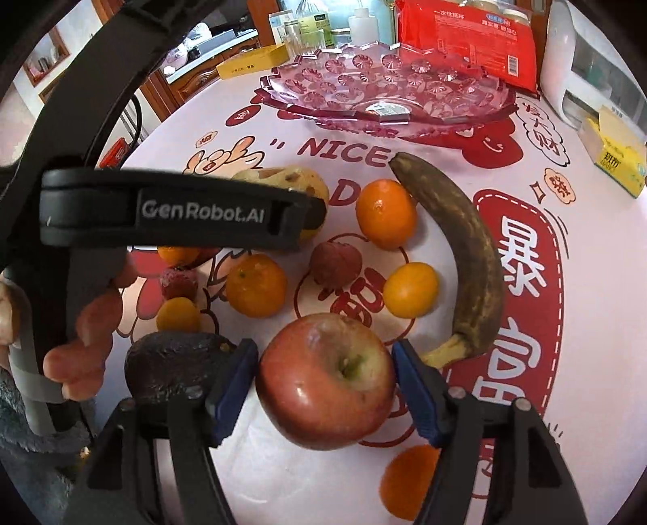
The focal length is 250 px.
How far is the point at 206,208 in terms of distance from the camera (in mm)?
60

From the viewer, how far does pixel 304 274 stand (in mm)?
173

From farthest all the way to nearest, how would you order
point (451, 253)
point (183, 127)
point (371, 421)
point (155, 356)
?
point (183, 127) > point (451, 253) > point (155, 356) > point (371, 421)

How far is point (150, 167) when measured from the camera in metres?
0.309

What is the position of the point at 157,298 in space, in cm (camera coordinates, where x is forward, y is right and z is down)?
(19.0, -15.4, 1.9)

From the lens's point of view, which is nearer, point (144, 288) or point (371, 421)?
point (371, 421)

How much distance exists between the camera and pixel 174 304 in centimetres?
15.1

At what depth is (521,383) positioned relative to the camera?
113mm

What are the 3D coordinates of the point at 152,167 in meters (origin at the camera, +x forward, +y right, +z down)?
(0.305, -0.284, -0.182)

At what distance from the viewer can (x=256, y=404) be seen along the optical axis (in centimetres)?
14.1

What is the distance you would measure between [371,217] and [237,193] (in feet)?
0.329

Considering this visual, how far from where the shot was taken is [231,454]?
128 mm

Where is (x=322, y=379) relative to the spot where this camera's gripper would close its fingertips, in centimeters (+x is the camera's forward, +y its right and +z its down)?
(-4.0, -0.2, 0.3)

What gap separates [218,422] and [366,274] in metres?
0.128

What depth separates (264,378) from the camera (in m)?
0.097

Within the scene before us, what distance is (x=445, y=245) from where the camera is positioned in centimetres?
16.3

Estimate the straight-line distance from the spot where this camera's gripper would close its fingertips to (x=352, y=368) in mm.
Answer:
34

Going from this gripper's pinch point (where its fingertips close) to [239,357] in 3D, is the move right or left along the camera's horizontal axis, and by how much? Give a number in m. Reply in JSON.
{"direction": "left", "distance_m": 0.037}

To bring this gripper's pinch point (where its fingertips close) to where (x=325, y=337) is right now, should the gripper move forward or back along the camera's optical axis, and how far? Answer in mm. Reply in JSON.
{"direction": "back", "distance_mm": 29}

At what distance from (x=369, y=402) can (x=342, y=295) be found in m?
0.082

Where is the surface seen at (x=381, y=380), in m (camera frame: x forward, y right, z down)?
(0.096, 0.024, 0.043)

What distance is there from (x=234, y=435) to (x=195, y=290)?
0.368 ft

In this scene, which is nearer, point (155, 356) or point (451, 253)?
point (155, 356)

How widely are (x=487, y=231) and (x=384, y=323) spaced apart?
8.8 centimetres

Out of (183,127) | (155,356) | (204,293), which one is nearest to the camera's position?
(155,356)

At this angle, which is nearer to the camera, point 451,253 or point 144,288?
point 451,253

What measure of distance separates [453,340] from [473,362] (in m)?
0.040
